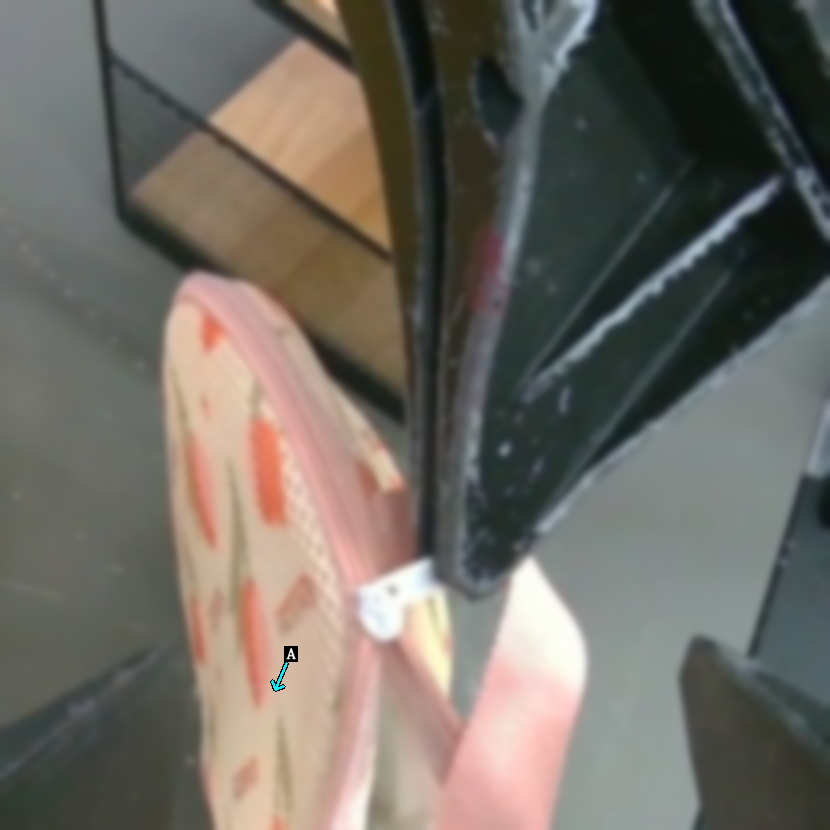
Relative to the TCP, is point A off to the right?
Nope

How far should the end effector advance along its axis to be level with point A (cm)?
1.6 cm.

